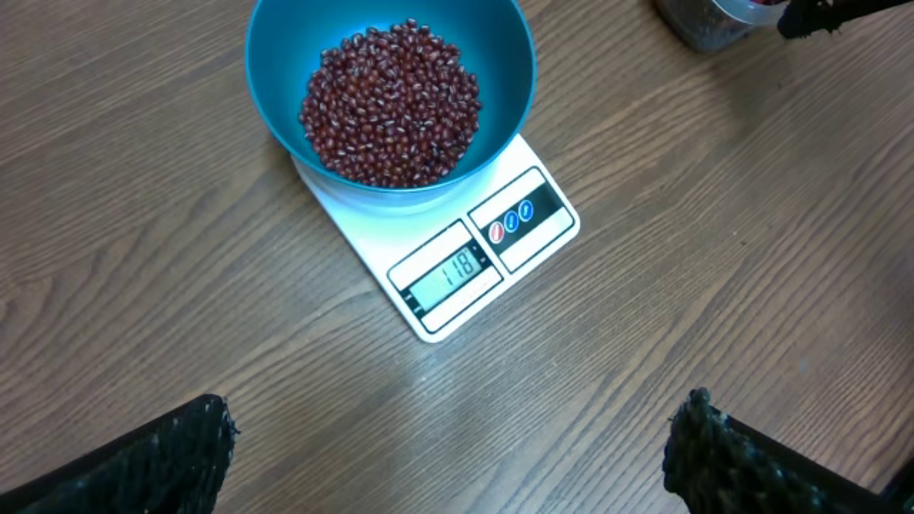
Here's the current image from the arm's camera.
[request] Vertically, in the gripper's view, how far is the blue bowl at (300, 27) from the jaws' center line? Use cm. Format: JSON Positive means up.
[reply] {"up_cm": 7.5}
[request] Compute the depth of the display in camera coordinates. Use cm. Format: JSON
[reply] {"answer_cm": 33.3}
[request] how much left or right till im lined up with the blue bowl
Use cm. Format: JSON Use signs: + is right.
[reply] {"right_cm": -10.2}
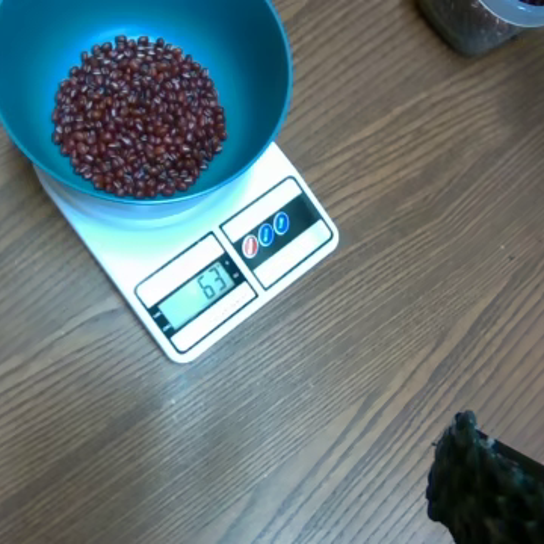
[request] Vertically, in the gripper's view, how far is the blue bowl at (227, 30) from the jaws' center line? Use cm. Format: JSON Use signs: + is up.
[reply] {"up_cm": 7.4}
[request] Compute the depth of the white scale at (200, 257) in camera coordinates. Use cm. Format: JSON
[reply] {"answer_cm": 33.1}
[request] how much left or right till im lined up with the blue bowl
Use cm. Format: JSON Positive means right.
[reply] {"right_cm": 1.0}
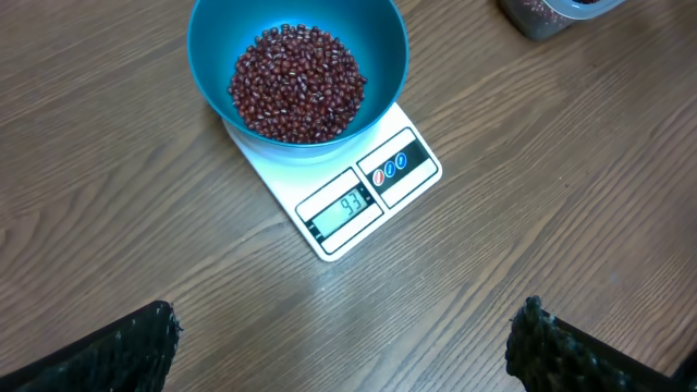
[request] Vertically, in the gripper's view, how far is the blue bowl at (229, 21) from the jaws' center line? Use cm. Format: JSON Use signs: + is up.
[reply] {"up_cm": 7.5}
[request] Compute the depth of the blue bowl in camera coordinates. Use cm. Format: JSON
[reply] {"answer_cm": 29.2}
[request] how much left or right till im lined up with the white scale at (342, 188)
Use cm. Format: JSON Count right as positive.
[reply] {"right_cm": -0.7}
